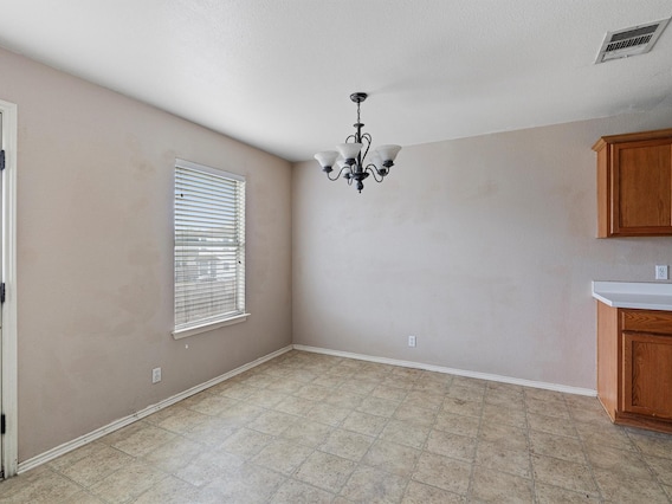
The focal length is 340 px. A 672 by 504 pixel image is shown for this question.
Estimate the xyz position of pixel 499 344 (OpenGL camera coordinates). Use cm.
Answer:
(170, -96, -364)

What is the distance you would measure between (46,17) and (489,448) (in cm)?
370

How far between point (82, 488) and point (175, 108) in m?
2.76

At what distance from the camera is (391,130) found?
3.52 meters

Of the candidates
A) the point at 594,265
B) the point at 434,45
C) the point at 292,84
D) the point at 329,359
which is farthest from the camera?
the point at 329,359

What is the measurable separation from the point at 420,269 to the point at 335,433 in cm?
207

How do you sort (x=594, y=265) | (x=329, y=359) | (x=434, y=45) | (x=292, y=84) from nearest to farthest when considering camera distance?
(x=434, y=45), (x=292, y=84), (x=594, y=265), (x=329, y=359)

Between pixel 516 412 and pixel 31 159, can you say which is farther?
pixel 516 412

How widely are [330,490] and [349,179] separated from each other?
2085 millimetres

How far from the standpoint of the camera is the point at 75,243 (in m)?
2.34

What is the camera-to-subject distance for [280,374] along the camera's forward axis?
3.79 metres

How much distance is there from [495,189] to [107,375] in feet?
12.7

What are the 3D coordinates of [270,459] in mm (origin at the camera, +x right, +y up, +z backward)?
(-434, -1366, -2261)

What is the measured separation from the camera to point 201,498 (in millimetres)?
1890

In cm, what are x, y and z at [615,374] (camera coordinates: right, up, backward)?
(216, -95, -273)

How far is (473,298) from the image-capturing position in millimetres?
3747

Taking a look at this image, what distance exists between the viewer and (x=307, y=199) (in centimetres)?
466

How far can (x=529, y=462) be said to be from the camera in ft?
7.47

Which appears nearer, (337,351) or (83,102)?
(83,102)

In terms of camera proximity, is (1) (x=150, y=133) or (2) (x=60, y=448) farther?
(1) (x=150, y=133)

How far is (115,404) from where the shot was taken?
8.49ft

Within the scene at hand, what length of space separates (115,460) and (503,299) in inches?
141

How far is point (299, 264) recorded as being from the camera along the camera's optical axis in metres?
4.73
